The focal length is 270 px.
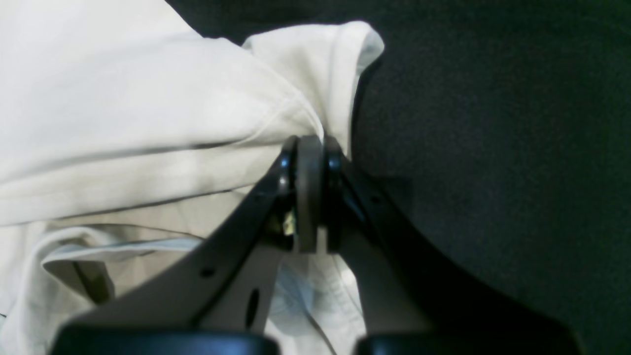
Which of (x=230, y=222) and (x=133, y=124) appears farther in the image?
(x=133, y=124)

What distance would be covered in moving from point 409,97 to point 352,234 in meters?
0.082

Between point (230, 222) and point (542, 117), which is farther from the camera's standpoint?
point (542, 117)

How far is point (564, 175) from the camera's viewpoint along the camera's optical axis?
136 millimetres

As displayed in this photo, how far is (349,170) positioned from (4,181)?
0.170 m

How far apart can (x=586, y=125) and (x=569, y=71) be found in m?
0.029

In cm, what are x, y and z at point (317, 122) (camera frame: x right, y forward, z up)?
(0.0, 11.9, 2.5)

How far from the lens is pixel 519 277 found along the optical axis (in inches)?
5.62

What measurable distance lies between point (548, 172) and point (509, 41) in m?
0.068

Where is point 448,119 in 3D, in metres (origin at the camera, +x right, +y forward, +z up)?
(0.065, 0.134, 0.029)

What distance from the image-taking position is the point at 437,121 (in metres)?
0.134

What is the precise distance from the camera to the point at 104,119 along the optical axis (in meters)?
0.125

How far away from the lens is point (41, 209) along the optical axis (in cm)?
13.1

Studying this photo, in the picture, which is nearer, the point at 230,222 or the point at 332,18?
the point at 230,222

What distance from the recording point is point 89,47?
126 mm

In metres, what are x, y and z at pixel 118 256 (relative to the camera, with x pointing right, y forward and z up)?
(-0.099, 0.134, -0.039)

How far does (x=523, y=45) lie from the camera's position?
0.128 m

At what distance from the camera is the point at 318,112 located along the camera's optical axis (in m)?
0.122

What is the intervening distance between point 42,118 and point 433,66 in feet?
0.625

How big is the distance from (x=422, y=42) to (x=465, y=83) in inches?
1.12

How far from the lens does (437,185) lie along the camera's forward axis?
138mm
